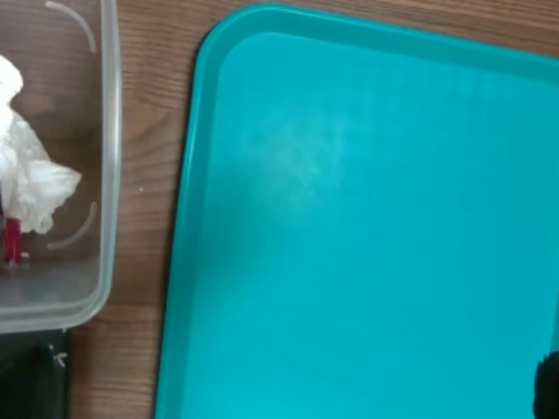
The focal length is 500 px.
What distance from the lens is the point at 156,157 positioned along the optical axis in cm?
31.6

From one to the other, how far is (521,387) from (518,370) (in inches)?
0.54

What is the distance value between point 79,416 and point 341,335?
0.18 metres

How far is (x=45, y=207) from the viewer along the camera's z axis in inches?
10.84

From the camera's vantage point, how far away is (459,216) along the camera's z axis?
0.35 m

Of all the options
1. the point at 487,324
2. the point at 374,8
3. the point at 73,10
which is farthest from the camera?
the point at 487,324

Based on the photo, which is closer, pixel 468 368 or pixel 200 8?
pixel 200 8

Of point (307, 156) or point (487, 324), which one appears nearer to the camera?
point (307, 156)

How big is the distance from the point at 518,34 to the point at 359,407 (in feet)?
0.96

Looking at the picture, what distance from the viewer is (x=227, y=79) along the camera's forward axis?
1.042 ft

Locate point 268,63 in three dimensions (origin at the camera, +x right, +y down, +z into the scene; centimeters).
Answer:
(-0.7, -9.4, 32.1)

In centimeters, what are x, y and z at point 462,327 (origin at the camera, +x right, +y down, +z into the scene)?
(13.4, 8.6, 36.2)

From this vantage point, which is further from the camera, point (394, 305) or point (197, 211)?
point (394, 305)

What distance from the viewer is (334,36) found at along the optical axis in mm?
324

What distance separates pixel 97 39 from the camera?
303mm

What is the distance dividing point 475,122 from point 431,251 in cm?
9.8

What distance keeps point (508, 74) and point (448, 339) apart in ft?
0.65

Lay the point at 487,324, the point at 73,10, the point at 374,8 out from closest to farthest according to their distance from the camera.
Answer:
1. the point at 73,10
2. the point at 374,8
3. the point at 487,324

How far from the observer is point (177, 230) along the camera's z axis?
0.31 m

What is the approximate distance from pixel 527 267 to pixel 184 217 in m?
0.25

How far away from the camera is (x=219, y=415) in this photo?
33.5cm

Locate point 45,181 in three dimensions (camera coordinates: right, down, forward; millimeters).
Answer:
(-124, -15, 270)

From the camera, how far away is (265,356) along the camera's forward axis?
33.7 centimetres
